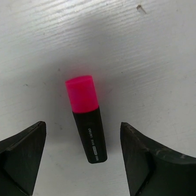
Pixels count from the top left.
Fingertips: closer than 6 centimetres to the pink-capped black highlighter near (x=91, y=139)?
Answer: Yes
